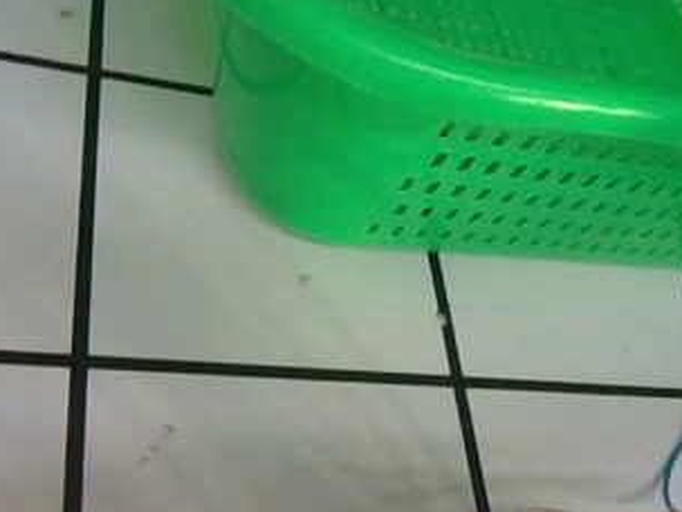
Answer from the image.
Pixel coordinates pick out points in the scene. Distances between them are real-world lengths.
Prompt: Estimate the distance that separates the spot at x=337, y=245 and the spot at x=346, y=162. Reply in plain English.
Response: Measured in 3D, the distance from the spot at x=337, y=245 to the spot at x=346, y=162 is 49 mm.

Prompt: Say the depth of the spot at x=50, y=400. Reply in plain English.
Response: The spot at x=50, y=400 appears at a camera distance of 210 mm.

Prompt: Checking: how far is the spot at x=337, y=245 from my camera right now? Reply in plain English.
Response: The estimated depth of the spot at x=337, y=245 from the camera is 265 mm.

